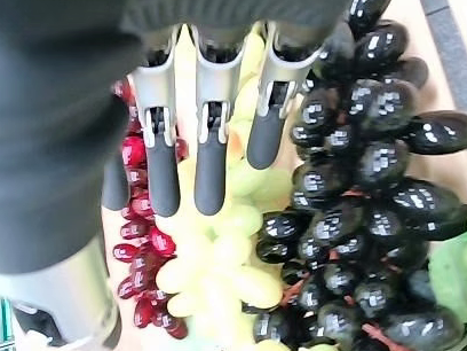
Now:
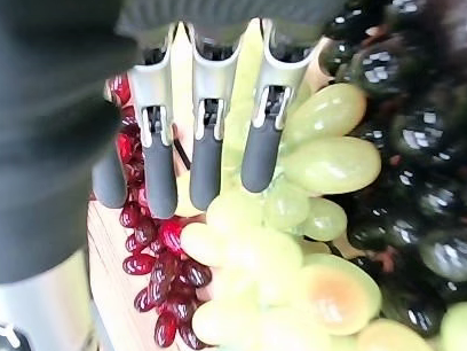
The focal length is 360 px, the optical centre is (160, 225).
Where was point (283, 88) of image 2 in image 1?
moved
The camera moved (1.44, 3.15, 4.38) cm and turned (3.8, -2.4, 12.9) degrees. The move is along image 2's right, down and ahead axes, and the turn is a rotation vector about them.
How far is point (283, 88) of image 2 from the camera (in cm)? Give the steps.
Match in image 1: it moved, so can't triangulate
Estimated depth ~ 11.5 cm
